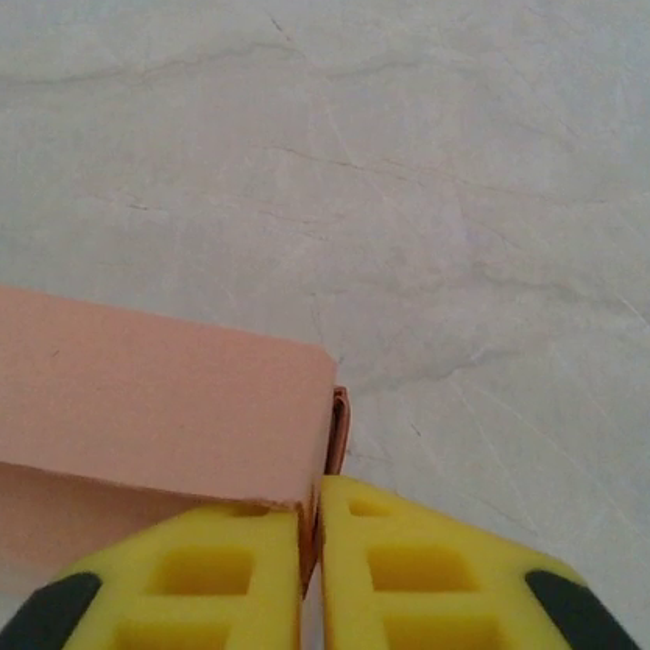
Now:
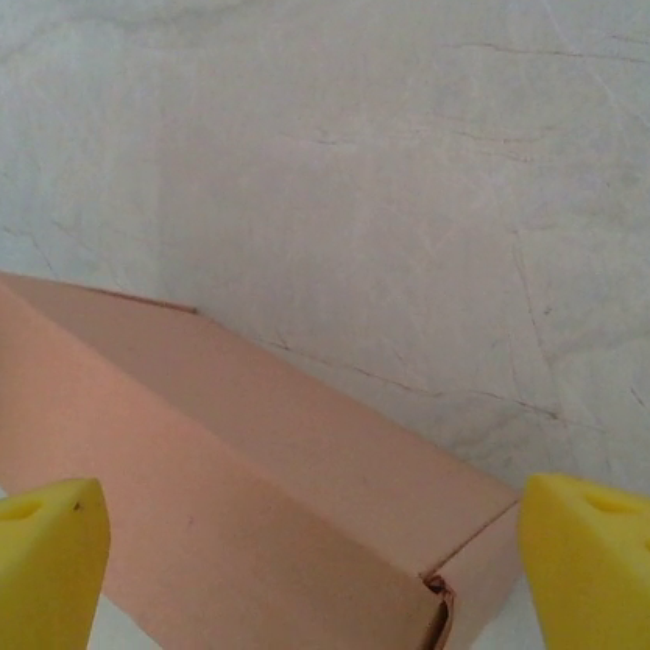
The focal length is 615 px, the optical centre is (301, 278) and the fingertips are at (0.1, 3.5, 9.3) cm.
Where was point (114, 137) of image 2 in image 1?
out of view
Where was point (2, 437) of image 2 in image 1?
out of view
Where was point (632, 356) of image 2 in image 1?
[409, 396]
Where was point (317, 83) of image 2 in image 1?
[133, 158]
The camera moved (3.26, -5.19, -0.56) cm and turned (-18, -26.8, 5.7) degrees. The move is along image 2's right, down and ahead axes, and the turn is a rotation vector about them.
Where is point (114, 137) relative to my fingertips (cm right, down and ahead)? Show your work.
In image 1: out of view, so can't triangulate
Depth ≈ 29.6 cm
Right of the camera = (x - centre x) × depth / focal length = (114 - 301) × 29.6 / 615 = -9.0 cm
Down from the camera = (y - centre y) × depth / focal length = (137 - 278) × 29.6 / 615 = -6.8 cm
Offset = (right, down, depth) - fingertips = (-9.0, -6.8, 29.6) - (0.1, 3.5, 9.3) = (-9.1, -10.3, 20.3) cm
Between the fingers? no
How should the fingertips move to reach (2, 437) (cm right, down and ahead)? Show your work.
In image 1: out of view, so can't triangulate
Depth ≈ 14.9 cm
Right of the camera = (x - centre x) × depth / focal length = (2 - 301) × 14.9 / 615 = -7.2 cm
Down from the camera = (y - centre y) × depth / focal length = (437 - 278) × 14.9 / 615 = 3.9 cm
Offset = (right, down, depth) - fingertips = (-7.2, 3.9, 14.9) - (0.1, 3.5, 9.3) = (-7.3, 0.4, 5.6) cm
Between the fingers? no
